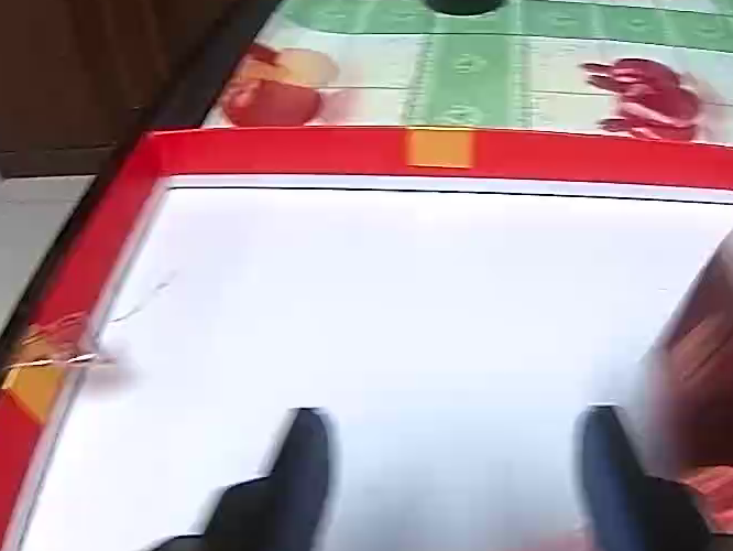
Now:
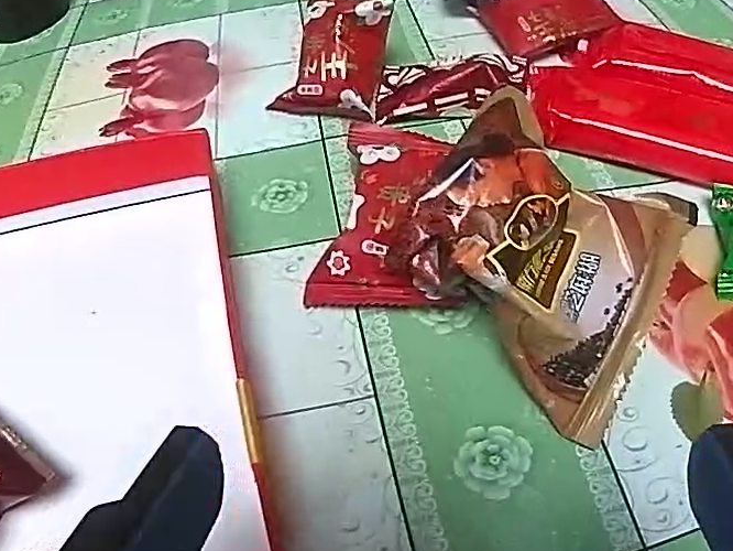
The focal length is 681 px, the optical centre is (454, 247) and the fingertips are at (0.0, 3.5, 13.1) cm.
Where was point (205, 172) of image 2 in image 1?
out of view
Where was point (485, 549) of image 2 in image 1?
out of view
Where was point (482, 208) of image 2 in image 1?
out of view
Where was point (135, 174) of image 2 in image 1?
[681, 175]
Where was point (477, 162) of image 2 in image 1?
out of view
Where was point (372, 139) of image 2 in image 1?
out of view
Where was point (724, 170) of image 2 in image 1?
out of view
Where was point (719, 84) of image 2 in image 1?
out of view
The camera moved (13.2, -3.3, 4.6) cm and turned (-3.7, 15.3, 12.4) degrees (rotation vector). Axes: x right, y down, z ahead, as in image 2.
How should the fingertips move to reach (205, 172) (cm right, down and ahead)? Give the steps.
Match in image 1: out of view, so can't triangulate
Depth: about 24.7 cm
Right of the camera: about -9.5 cm
Down from the camera: about -2.9 cm
Offset = (right, down, depth) - fingertips = (-9.5, -2.9, 24.7) - (0.0, 3.5, 13.1) = (-9.5, -6.4, 11.6) cm
Would the fingertips close on that exact spot? no
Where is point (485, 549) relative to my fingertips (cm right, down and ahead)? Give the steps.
Match in image 1: out of view, so can't triangulate
Depth: about 16.7 cm
Right of the camera: about 0.8 cm
Down from the camera: about 8.0 cm
Offset = (right, down, depth) - fingertips = (0.8, 8.0, 16.7) - (0.0, 3.5, 13.1) = (0.8, 4.5, 3.6) cm
Would the fingertips close on that exact spot? no
